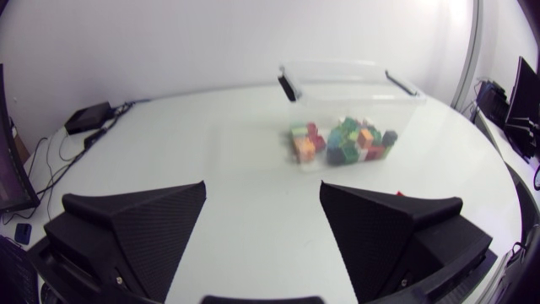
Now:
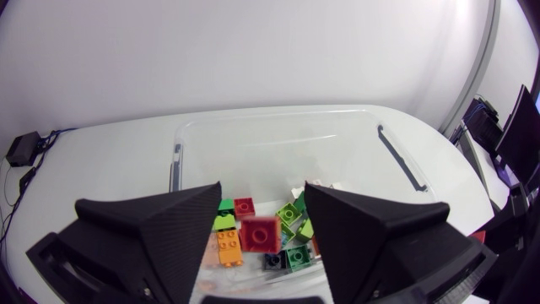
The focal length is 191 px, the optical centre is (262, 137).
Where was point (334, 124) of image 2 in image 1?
[359, 71]
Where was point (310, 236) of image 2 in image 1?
[355, 140]
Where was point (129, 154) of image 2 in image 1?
[214, 110]
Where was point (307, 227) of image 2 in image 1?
[352, 135]
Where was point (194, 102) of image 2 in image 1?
[260, 79]
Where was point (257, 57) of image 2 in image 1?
[305, 47]
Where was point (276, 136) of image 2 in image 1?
[328, 74]
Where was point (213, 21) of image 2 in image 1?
[275, 22]
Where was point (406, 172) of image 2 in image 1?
[405, 91]
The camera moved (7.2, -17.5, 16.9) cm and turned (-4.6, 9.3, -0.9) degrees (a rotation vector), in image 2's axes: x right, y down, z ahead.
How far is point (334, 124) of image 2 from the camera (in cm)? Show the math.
Match in image 1: (359, 71)
Lens distortion: too large to triangulate
Estimated depth ~ 25.7 cm
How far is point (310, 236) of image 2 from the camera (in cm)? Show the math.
Match in image 1: (355, 140)
Lens distortion: too large to triangulate
Estimated depth ~ 25.5 cm
